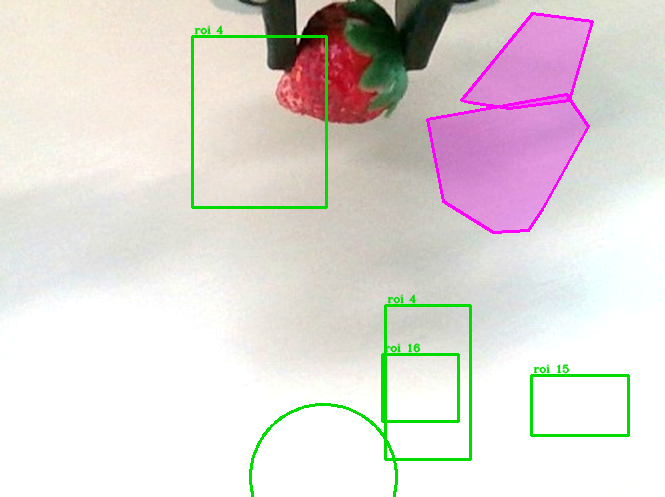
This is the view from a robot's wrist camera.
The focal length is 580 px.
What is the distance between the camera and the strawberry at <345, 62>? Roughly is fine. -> 0.14 m
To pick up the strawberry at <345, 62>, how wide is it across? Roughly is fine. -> 0.03 m
